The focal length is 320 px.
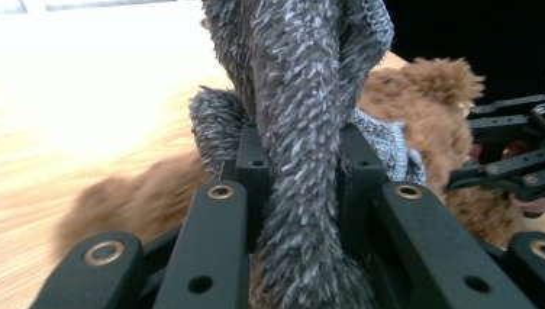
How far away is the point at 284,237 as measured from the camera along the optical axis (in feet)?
0.26

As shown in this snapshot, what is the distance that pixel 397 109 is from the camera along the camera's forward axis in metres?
0.20

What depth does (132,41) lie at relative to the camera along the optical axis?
383 millimetres

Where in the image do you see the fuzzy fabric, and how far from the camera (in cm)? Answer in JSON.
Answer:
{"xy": [299, 155], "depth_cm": 8.4}

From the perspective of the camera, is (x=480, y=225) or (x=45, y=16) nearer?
(x=480, y=225)

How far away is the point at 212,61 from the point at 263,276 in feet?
1.15

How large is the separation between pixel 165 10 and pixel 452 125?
1.373ft

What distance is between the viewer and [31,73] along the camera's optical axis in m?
0.31

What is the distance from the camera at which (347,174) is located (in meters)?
0.08

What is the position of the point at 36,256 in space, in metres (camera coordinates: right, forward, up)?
(-0.147, 0.197, -0.063)

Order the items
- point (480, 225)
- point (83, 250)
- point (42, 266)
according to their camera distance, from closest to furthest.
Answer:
point (83, 250) → point (42, 266) → point (480, 225)

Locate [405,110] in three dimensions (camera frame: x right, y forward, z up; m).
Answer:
(0.083, 0.194, 0.027)

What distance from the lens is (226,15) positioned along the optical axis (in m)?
0.10

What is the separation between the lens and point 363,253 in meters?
0.09

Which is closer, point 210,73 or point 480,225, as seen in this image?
point 480,225

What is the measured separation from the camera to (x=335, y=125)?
8.9 centimetres

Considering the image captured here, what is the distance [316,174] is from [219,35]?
2.43 inches

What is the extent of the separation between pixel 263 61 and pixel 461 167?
19.7 cm
